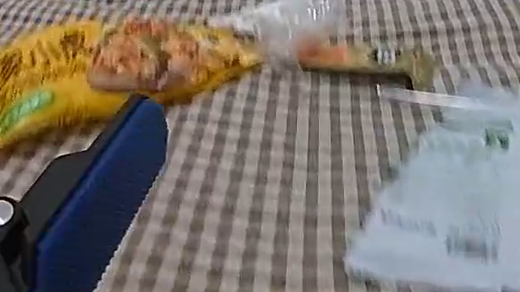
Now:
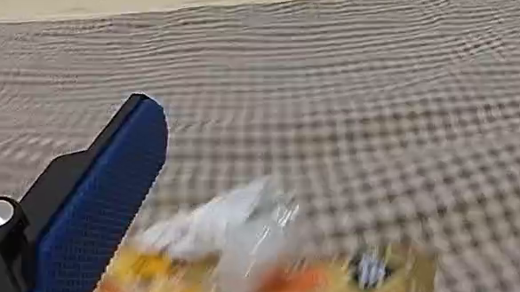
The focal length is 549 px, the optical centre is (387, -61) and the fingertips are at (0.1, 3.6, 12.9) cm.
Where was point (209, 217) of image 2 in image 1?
[266, 10]
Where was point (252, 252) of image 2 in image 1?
[298, 25]
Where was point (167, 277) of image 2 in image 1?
[230, 40]
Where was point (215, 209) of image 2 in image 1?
[272, 6]
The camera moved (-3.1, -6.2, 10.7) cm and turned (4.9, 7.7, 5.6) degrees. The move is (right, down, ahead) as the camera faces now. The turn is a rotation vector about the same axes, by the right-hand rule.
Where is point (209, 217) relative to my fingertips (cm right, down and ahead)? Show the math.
Same point in image 1: (266, 10)
Lens distortion: too large to triangulate
Depth ≈ 26.3 cm
Right of the camera ≈ -9.8 cm
Down from the camera ≈ 15.4 cm
Offset = (right, down, depth) - fingertips = (-9.8, 15.4, 26.3) - (0.1, 3.6, 12.9) = (-9.9, 11.8, 13.4) cm
Between the fingers? no
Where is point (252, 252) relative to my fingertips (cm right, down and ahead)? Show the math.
Same point in image 1: (298, 25)
Lens distortion: too large to triangulate
Depth ≈ 23.6 cm
Right of the camera ≈ -6.8 cm
Down from the camera ≈ 15.7 cm
Offset = (right, down, depth) - fingertips = (-6.8, 15.7, 23.6) - (0.1, 3.6, 12.9) = (-6.9, 12.1, 10.7) cm
Between the fingers? no
